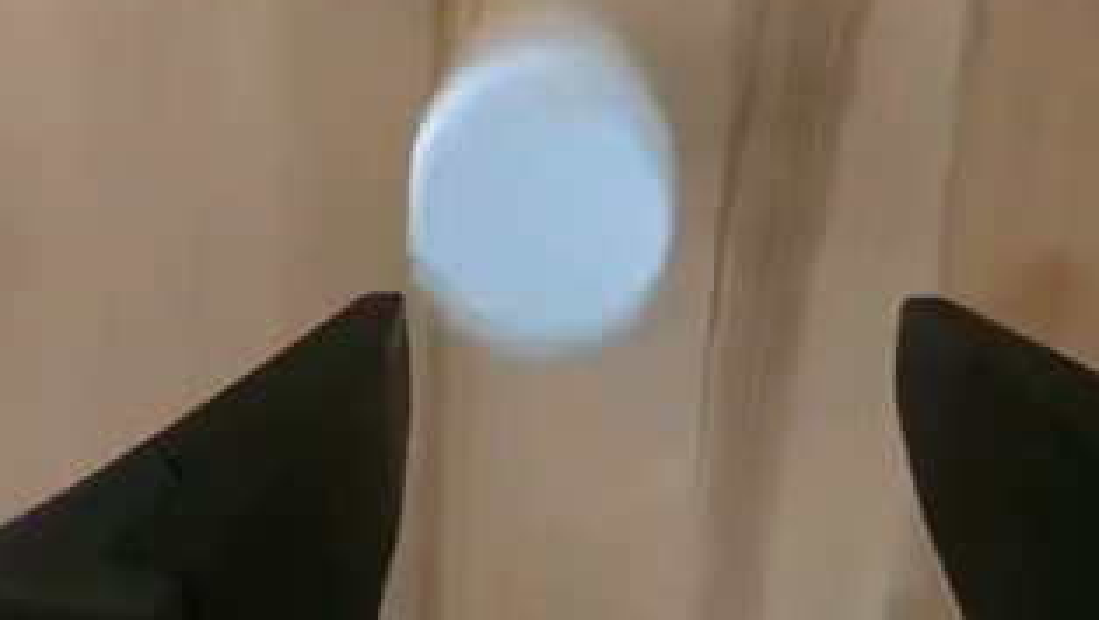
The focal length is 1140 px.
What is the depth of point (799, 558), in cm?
30.3
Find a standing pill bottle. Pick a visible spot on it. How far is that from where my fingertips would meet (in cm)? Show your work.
Where the fingertips would meet: pixel (661, 346), depth: about 11.0 cm
Standing pill bottle: pixel (540, 190), depth: about 20.7 cm
Ahead = object depth - fingertip depth = 20.7 - 11.0 = 9.7 cm
Right of the fingertips: about -1.3 cm
Down from the fingertips: about -1.1 cm
Total distance = sqrt(ahead^2 + right^2 + down^2) = sqrt(9.7^2 + (-1.3)^2 + (-1.1)^2) = 9.8 cm
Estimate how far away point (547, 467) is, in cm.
29.6
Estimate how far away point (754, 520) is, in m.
0.300
